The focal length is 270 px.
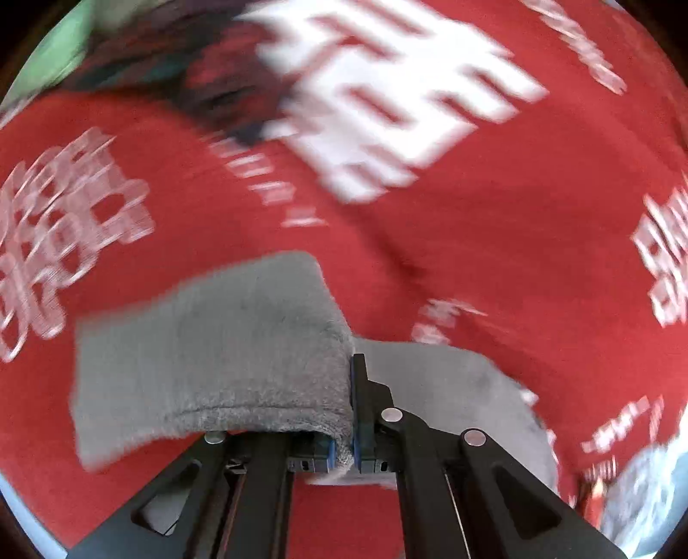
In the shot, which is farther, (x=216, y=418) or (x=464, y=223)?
(x=464, y=223)

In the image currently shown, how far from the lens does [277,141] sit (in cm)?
32.0

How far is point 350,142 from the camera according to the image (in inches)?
11.79

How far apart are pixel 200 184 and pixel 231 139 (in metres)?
0.09

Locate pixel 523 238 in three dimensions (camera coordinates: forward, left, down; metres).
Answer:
(0.281, -0.231, -0.068)

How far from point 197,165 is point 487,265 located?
0.38 m

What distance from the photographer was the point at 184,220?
219 millimetres

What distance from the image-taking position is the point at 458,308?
1.143 feet

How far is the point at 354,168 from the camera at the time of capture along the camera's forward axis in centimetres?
31.8

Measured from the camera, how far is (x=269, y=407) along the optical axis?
78 mm

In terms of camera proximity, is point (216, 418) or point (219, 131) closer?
point (216, 418)

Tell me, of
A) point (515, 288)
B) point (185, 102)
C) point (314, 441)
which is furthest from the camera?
point (515, 288)

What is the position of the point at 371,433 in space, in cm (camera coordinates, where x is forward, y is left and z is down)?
(7.4, -0.8, 4.5)

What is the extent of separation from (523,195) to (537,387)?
35.0 cm

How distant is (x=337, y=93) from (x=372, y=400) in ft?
1.10

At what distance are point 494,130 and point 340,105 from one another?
0.628ft

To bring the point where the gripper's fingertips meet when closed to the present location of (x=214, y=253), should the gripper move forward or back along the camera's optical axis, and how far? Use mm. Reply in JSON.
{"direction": "forward", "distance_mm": 100}

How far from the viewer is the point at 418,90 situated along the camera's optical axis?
237 millimetres

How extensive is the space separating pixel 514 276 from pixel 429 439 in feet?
1.03

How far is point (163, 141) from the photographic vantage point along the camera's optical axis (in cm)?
22.6

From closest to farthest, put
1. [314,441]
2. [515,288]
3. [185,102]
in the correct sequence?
1. [314,441]
2. [185,102]
3. [515,288]

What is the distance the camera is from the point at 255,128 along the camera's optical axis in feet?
0.96

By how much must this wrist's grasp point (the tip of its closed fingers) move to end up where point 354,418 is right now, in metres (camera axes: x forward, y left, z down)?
(-0.049, -0.003, 0.009)

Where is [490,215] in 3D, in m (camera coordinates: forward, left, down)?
(0.286, -0.183, -0.094)

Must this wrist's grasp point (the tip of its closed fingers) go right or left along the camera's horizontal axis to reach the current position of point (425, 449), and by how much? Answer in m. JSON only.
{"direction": "right", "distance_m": 0.024}

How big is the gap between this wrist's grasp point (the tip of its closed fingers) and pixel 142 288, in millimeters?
179
